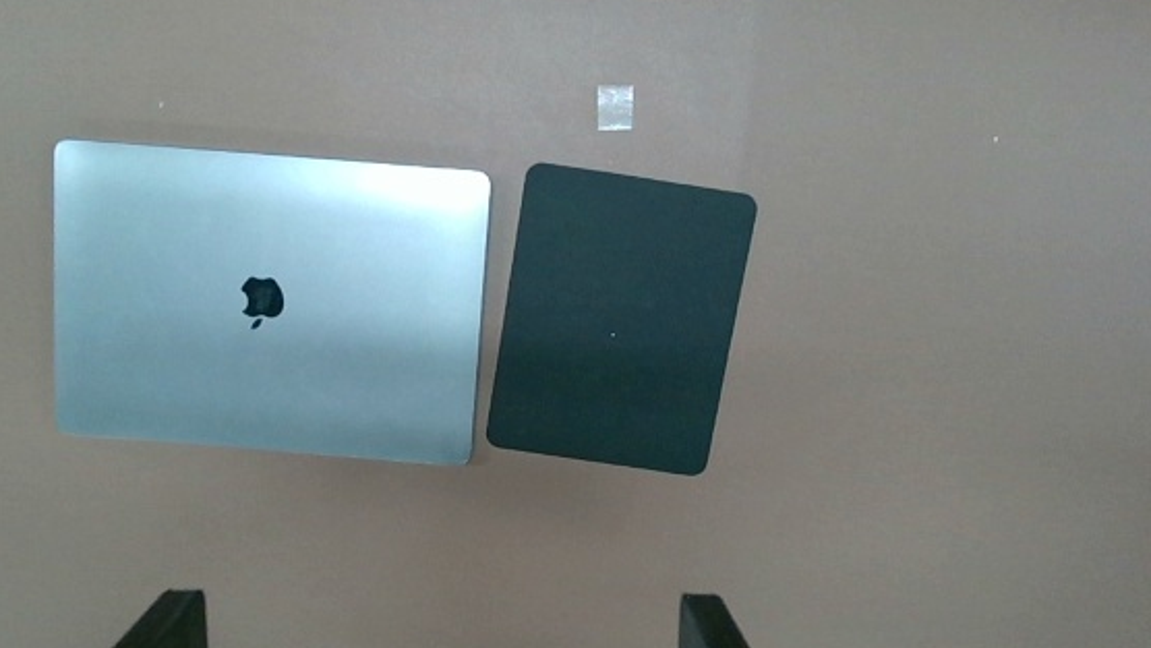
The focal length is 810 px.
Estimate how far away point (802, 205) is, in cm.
56.0
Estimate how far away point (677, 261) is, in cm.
56.6
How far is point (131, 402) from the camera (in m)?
0.58
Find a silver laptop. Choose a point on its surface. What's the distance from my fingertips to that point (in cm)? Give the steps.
Where the fingertips would meet: at (444, 612), depth ≈ 16.4 cm
Silver laptop: at (261, 301), depth ≈ 56.1 cm
Ahead = object depth - fingertip depth = 56.1 - 16.4 = 39.7 cm
Right of the fingertips ≈ -15.3 cm
Down from the fingertips ≈ -6.8 cm
Distance = √(ahead² + right² + down²) = √(39.7² + (-15.3)² + (-6.8)²) = 43.1 cm
